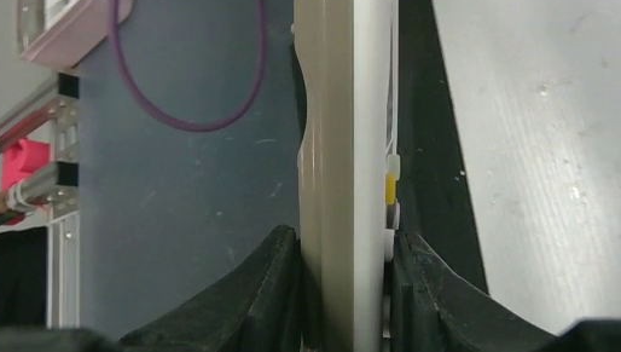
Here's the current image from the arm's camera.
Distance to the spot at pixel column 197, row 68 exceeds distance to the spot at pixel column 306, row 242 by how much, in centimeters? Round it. 42 centimetres
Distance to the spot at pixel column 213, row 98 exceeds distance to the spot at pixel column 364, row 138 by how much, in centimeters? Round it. 41 centimetres
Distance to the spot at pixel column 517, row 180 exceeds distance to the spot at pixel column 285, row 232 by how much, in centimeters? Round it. 17 centimetres
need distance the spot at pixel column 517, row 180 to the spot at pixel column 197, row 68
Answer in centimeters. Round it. 35 centimetres
